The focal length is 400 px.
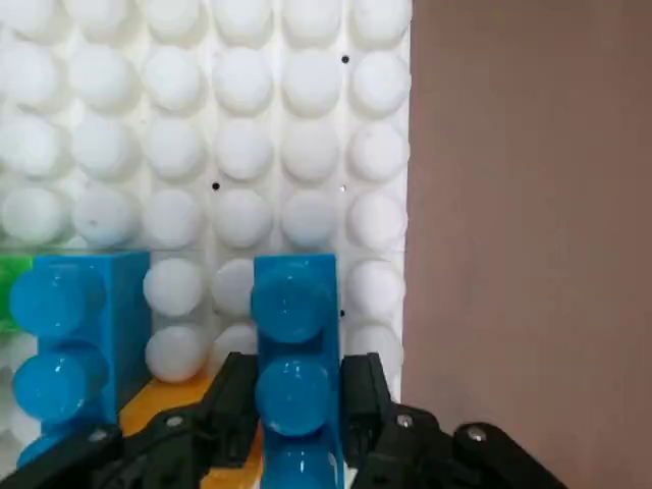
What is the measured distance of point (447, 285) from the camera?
22.2 cm

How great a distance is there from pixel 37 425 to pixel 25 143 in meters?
0.130

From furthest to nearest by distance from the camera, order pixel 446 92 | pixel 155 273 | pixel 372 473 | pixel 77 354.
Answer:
1. pixel 446 92
2. pixel 155 273
3. pixel 77 354
4. pixel 372 473

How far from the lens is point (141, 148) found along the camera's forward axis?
18.5 cm

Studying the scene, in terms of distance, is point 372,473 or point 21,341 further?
point 21,341

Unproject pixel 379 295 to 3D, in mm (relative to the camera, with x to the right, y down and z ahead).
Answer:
(23, 22, 183)

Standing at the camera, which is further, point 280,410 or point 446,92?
point 446,92

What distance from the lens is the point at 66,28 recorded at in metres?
0.179

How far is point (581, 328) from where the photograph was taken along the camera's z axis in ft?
0.746

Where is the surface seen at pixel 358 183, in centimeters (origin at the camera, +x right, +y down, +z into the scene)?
(1.4, -3.1, 18.9)

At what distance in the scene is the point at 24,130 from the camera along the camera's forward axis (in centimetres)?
17.4

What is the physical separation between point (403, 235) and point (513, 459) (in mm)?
126

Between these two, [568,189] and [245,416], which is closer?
[245,416]

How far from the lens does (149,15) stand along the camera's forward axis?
172 mm

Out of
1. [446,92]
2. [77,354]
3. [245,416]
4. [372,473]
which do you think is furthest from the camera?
[446,92]

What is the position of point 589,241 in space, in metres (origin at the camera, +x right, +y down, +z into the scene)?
(0.149, -0.004, 0.224)

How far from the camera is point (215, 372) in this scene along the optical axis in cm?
19.0

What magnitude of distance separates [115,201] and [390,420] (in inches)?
5.90

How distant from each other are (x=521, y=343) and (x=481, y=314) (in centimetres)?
3.0

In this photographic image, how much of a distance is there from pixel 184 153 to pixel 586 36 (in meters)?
0.224

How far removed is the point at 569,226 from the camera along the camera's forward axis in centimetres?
22.3

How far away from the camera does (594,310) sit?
0.227m

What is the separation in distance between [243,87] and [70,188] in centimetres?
9.7
